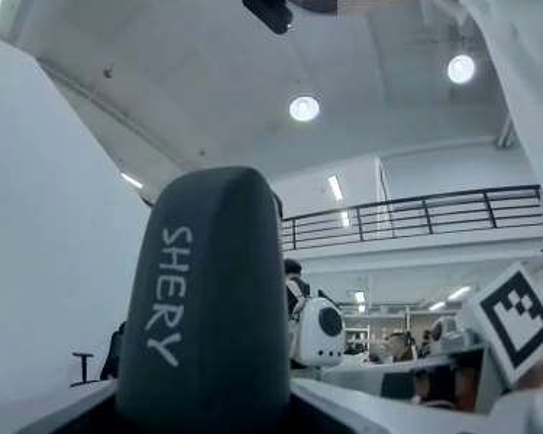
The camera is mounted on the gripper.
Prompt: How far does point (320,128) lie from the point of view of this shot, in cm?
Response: around 561.2cm

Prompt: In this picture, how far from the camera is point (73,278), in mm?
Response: around 1394mm

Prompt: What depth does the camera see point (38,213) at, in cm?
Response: around 124.7cm

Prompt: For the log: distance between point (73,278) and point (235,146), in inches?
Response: around 214.3in

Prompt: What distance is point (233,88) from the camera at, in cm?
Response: around 472.0cm

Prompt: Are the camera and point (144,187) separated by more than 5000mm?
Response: yep

